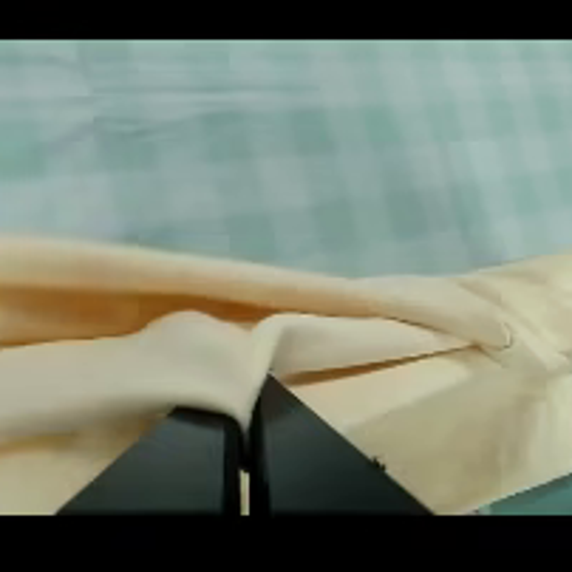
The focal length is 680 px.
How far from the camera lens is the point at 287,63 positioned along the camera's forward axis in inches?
20.41

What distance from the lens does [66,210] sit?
0.413 metres

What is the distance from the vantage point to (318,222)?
19.73 inches

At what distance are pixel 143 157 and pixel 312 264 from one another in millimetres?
141

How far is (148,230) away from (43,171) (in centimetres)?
7.4

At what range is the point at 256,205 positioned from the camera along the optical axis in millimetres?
487

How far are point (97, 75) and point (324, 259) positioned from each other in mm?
200

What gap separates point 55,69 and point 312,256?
0.701ft

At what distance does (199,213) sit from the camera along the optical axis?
0.461m

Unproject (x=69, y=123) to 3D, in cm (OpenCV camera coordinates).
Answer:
(-13.8, -10.4, 42.7)

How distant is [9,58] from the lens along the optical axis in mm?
415

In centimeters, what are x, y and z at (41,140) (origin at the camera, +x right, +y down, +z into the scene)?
(-15.1, -9.0, 41.4)

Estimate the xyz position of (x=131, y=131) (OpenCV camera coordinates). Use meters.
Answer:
(-0.102, -0.103, 0.448)

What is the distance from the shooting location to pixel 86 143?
43.0 cm

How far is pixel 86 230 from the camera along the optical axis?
16.31 inches

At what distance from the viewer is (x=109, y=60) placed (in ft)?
1.477
